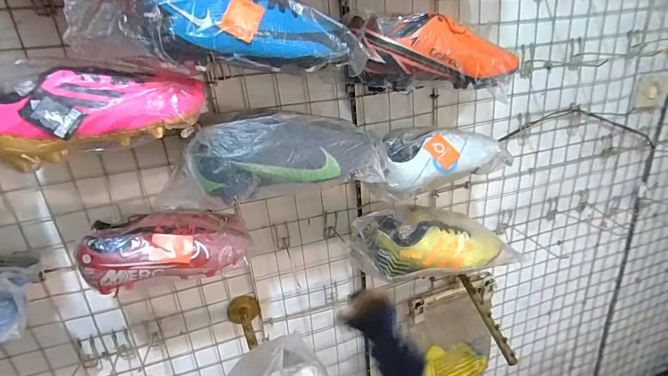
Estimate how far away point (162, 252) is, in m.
0.533
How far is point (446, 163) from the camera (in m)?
0.611
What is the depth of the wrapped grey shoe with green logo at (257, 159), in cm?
54.2
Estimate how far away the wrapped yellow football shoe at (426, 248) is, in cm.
70.2
